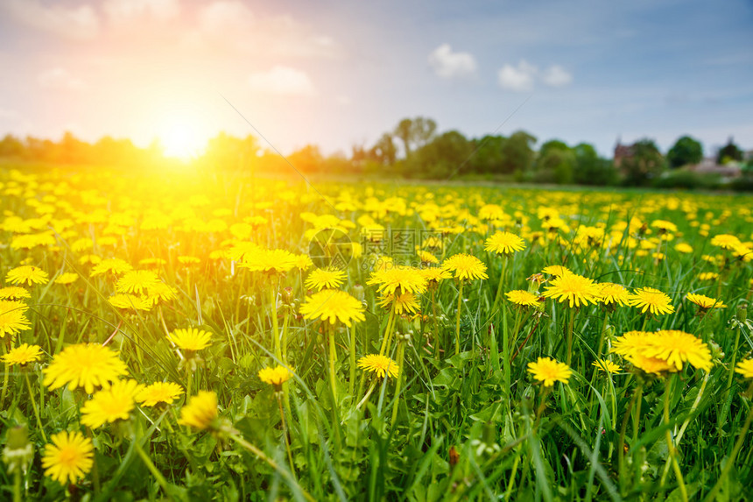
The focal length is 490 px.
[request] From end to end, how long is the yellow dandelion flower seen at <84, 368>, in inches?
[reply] 1.8
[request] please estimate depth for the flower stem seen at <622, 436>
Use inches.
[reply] 11.1
